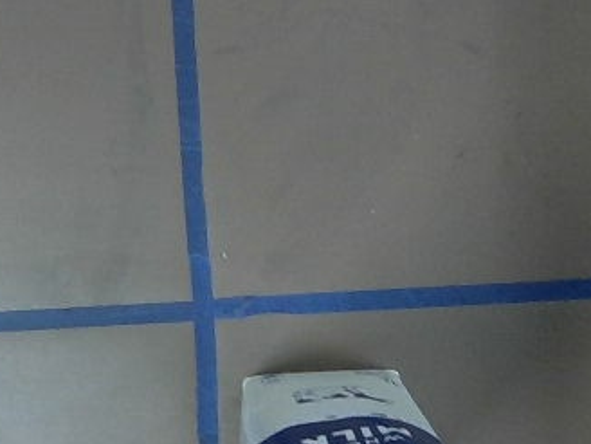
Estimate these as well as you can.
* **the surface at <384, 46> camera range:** 0.393 m
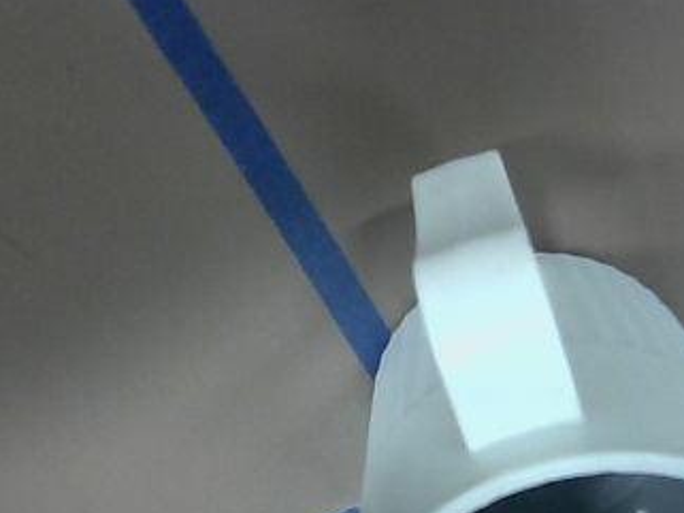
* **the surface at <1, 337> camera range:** 0.240 m
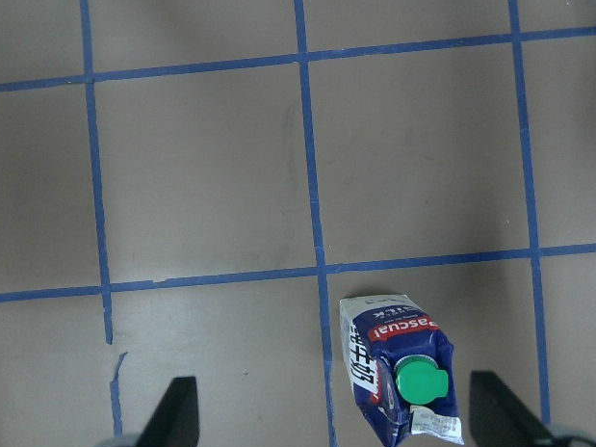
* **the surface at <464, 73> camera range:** 0.493 m
